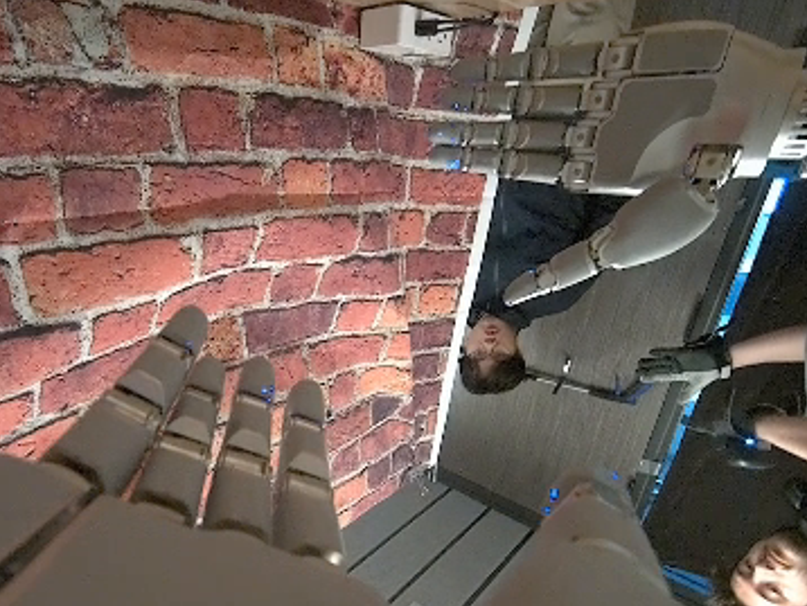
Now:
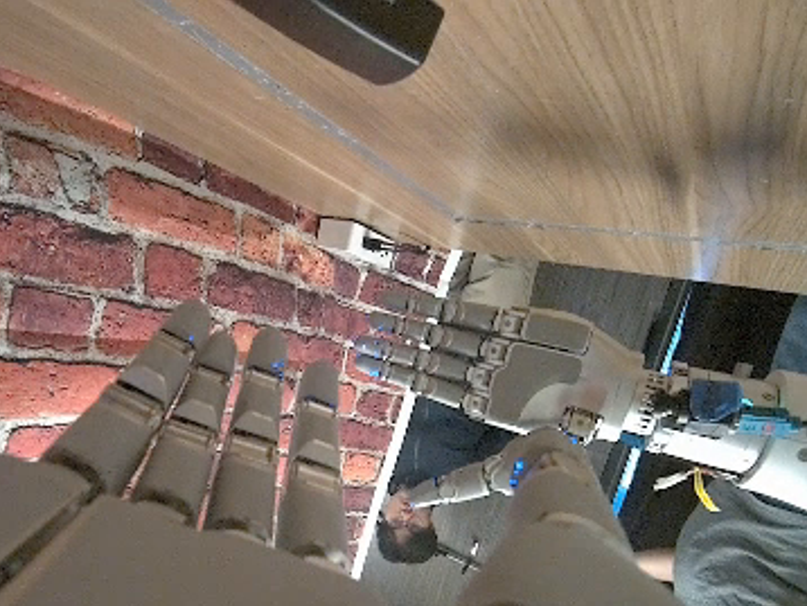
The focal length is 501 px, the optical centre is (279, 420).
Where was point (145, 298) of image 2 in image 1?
[188, 155]
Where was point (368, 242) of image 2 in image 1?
[421, 25]
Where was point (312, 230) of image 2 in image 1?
[353, 30]
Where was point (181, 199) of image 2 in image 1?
[203, 26]
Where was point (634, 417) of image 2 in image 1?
[787, 137]
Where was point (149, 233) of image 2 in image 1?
[178, 76]
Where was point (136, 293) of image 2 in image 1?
[178, 151]
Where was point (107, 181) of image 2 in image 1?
[121, 24]
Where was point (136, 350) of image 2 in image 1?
[190, 214]
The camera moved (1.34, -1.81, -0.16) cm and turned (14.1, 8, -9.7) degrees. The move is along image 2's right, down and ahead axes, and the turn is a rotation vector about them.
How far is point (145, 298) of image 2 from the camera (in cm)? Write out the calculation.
In image 1: (188, 155)
Lens distortion: small, but non-square pixels can throw off triangulation
Depth ≈ 61.1 cm
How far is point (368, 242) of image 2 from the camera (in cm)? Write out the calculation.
In image 1: (421, 25)
Lens distortion: small, but non-square pixels can throw off triangulation
Depth ≈ 85.2 cm
